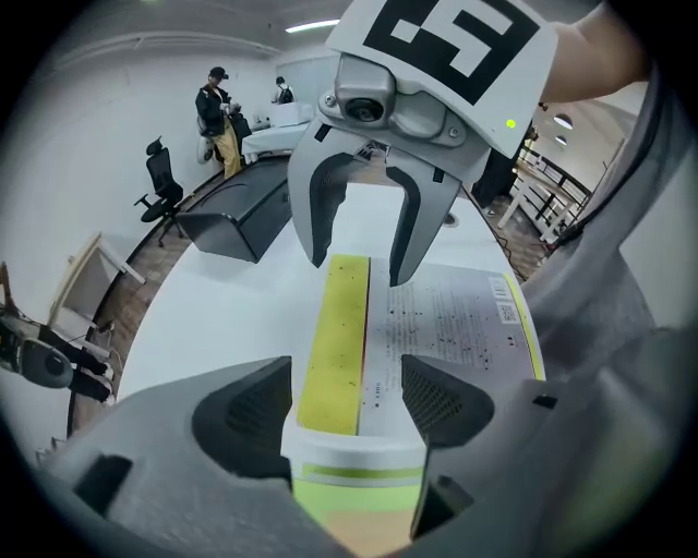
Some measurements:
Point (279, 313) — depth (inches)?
I'd estimate 6.6 in.
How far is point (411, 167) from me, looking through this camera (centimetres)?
9.1 cm from the camera.
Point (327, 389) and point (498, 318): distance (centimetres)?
Roughly 21.4 cm in a straight line.
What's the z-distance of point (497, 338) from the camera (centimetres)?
About 14.7 cm.
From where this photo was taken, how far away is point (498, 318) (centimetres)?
I'd say 16.1 cm.
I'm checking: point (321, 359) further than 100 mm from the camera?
Yes.
